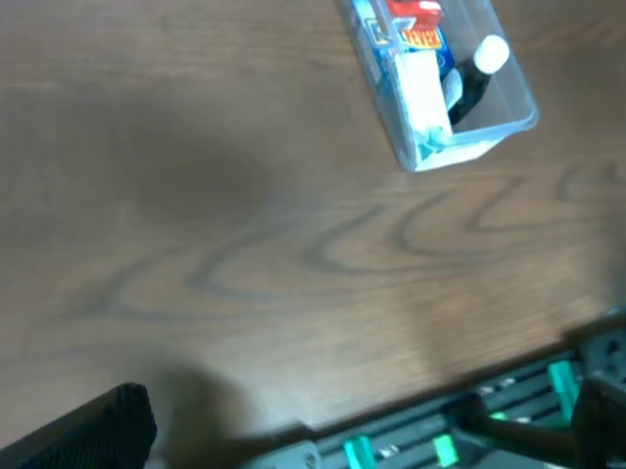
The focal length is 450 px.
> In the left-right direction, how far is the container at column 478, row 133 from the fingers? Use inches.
4.9 in right
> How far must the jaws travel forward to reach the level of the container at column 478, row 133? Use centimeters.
37.0 cm
